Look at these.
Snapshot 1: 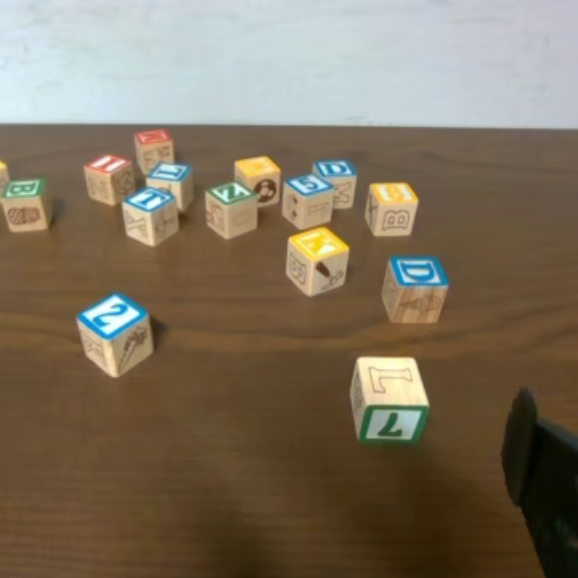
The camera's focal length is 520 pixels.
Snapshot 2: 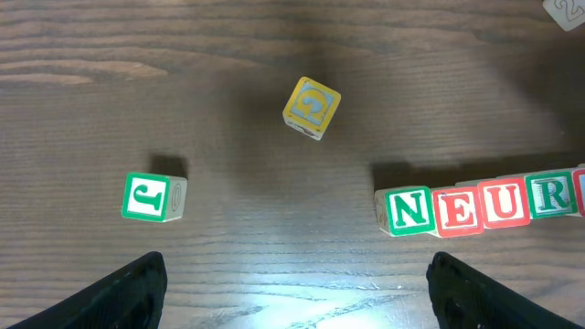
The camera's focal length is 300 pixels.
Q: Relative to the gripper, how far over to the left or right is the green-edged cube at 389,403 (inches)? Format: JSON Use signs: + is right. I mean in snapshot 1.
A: {"right_in": 2.8}
